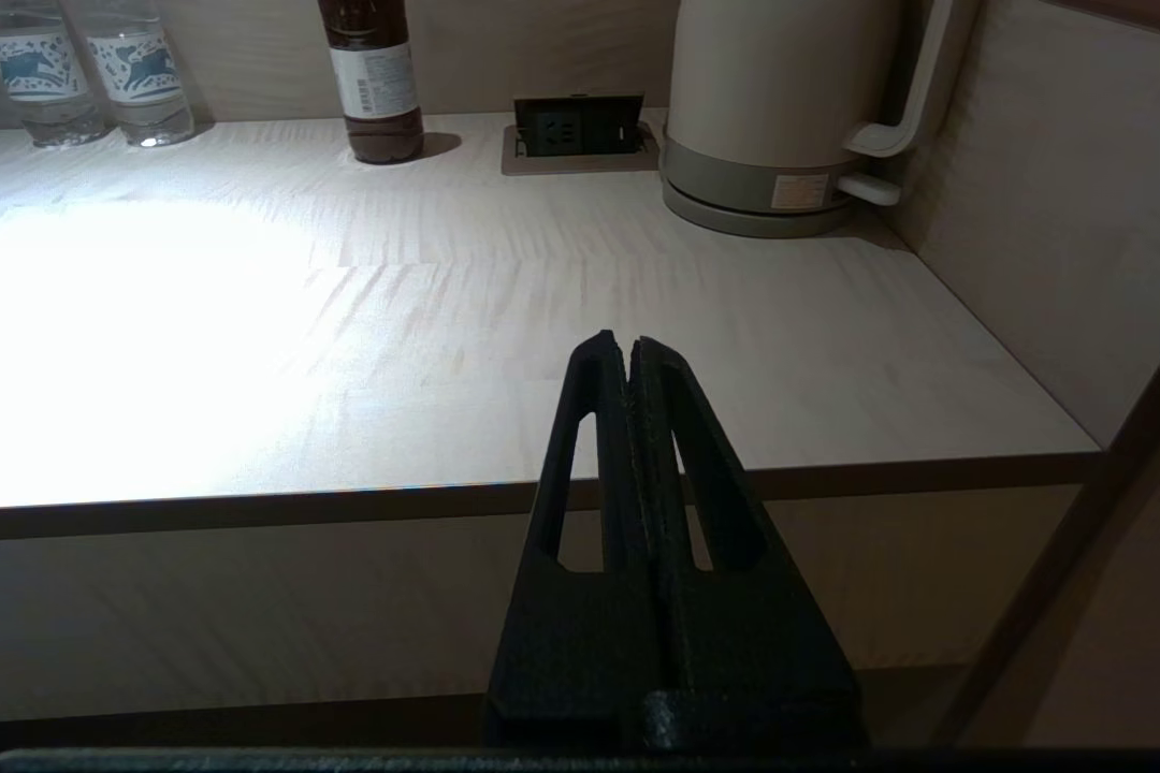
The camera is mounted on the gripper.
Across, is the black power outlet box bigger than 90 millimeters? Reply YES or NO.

NO

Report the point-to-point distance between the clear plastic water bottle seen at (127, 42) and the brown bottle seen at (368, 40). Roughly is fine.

231 millimeters

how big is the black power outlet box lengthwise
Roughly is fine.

103 millimeters

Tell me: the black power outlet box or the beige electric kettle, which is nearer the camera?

the beige electric kettle

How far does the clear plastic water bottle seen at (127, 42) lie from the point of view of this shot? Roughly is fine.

581 millimeters

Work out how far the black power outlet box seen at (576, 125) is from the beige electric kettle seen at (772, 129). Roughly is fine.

221 millimeters

